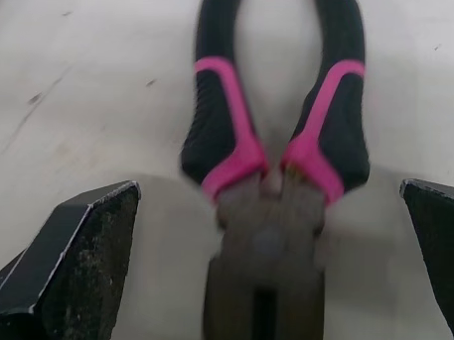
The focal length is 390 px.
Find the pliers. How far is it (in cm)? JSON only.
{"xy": [264, 299], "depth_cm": 7.9}
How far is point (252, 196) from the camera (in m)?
0.089
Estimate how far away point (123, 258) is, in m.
0.092
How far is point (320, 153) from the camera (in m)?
0.100
